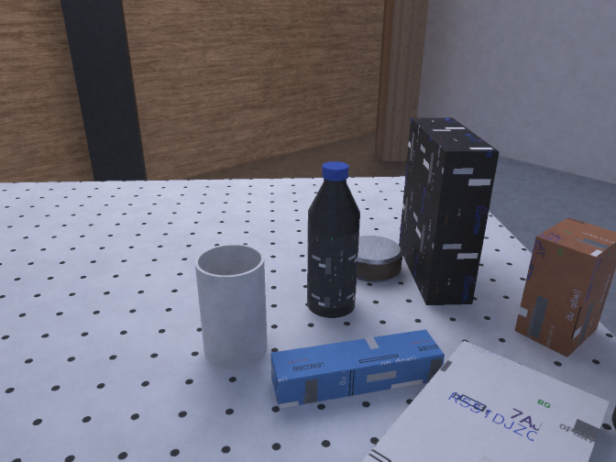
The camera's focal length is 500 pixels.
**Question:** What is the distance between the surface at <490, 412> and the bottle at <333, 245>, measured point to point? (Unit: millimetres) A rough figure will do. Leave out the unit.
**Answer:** 237

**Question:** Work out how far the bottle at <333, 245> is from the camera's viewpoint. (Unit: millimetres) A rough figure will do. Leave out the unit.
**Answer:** 574

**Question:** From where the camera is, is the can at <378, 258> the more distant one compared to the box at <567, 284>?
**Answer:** yes

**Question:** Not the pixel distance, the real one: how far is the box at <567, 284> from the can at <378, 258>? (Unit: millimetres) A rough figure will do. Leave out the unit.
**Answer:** 239

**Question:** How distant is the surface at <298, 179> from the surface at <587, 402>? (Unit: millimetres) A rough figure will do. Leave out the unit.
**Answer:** 733

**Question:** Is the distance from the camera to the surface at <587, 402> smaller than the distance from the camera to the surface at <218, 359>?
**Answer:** yes

